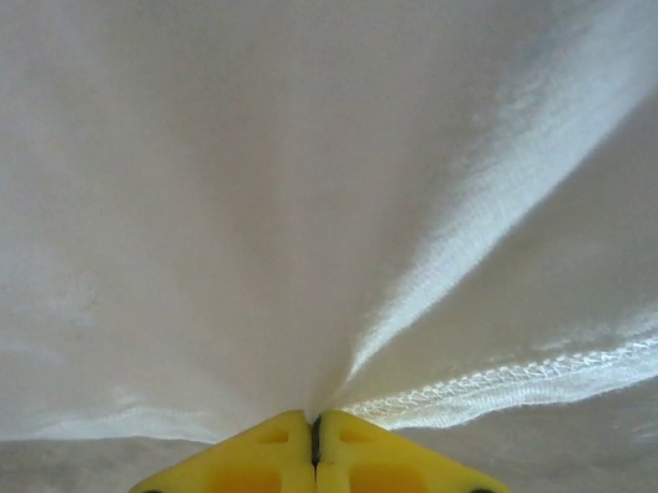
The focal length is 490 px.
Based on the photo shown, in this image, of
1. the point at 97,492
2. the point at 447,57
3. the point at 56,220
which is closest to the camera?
the point at 447,57

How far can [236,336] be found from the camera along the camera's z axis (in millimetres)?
107

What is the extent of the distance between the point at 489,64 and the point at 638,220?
33 mm

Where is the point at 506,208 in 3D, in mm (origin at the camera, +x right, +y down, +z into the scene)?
(27, -6, 75)

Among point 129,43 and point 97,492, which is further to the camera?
point 97,492

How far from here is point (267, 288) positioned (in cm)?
9.5

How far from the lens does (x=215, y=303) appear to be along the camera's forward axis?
0.331ft

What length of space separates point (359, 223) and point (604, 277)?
4.0 cm

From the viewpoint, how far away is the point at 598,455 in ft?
0.36

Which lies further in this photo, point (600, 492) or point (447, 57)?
point (600, 492)

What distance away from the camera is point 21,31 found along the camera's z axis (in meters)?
0.07

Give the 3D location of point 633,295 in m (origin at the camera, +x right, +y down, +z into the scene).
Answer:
(0.050, 0.008, 0.081)

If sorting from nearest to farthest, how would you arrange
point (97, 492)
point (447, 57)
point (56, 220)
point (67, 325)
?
1. point (447, 57)
2. point (56, 220)
3. point (67, 325)
4. point (97, 492)

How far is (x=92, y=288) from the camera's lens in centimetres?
10.5

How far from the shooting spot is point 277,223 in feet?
0.28

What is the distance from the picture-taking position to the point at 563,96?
0.06 meters

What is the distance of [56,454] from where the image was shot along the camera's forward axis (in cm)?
17.0

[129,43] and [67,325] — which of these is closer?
[129,43]

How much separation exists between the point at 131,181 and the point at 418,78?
0.05 meters

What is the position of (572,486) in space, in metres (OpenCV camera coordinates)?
(0.060, 0.060, 0.121)

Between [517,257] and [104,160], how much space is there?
0.07 m

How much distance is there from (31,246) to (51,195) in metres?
0.02

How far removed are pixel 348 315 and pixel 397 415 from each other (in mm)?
34
